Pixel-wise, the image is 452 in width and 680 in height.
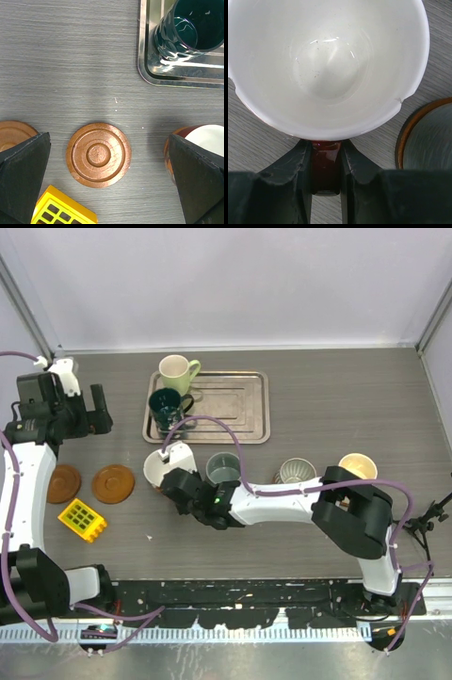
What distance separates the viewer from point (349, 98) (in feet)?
0.46

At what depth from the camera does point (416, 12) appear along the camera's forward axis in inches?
4.22

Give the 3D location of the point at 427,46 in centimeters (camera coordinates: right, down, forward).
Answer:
(4.5, -3.4, 10.7)

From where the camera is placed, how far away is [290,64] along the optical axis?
0.461ft

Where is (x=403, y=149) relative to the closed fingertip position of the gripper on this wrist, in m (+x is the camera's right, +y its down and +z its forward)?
(0.066, 0.013, 0.031)

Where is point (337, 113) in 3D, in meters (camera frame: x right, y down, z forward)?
(-0.001, 0.001, 0.127)

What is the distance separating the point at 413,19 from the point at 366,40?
37 mm

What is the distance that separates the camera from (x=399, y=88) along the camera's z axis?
0.364ft

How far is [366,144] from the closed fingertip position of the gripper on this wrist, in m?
0.06

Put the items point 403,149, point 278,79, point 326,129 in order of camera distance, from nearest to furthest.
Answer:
1. point 326,129
2. point 278,79
3. point 403,149

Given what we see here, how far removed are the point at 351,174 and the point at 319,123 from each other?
4.3 cm

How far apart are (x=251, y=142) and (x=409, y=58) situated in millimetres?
160

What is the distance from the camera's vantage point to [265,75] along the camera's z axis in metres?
0.12

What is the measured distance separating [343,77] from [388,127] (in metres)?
0.07

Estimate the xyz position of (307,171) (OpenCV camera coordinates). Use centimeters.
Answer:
(-1.6, 3.0, 10.0)

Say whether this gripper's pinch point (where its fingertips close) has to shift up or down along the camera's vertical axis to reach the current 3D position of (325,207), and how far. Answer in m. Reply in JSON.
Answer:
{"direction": "down", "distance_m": 0.071}

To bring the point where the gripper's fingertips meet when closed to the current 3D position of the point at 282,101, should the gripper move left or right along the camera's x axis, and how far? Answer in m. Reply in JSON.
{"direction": "left", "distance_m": 0.025}

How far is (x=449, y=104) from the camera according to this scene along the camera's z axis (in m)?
0.17

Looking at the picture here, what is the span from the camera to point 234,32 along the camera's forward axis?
106 millimetres

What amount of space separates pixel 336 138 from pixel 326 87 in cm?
5.6

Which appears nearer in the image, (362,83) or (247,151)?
(362,83)

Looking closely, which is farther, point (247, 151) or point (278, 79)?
point (247, 151)

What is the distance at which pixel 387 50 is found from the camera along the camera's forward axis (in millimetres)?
127

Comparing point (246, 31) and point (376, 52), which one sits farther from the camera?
point (376, 52)

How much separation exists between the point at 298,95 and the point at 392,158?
109 millimetres

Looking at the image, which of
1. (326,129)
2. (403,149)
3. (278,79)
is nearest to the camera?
(326,129)

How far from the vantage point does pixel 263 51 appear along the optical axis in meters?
0.12
